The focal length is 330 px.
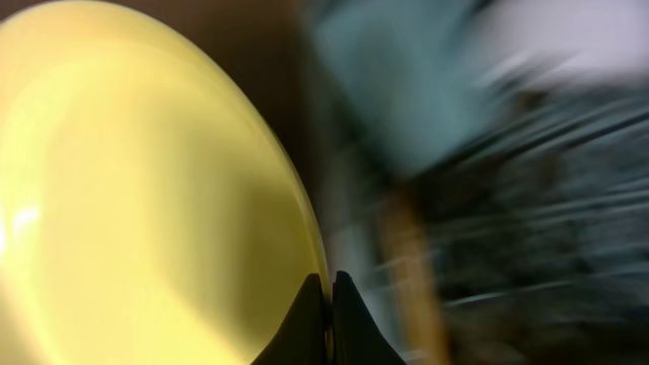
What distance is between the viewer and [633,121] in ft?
0.947

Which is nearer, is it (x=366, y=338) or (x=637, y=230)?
(x=366, y=338)

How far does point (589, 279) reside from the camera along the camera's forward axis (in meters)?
0.257

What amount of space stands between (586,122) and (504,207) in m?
0.112

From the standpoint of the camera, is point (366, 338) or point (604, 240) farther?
point (604, 240)

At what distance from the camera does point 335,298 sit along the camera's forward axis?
0.260 ft

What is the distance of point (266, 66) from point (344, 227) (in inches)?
5.87

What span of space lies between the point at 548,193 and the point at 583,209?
1.25 inches

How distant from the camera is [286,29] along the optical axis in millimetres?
276

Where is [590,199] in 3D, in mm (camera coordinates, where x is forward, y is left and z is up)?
(274, -227, -15)

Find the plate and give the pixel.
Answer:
[133,193]

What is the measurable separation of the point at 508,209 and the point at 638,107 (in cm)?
15.8

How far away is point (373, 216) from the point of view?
264mm

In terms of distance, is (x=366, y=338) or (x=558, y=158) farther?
(x=558, y=158)

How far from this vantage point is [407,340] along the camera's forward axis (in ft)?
0.818

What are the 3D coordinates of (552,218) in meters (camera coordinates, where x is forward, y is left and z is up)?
(0.270, -0.191, -0.031)

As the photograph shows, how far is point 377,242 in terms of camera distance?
0.261 m

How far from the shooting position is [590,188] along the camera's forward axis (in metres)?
0.277
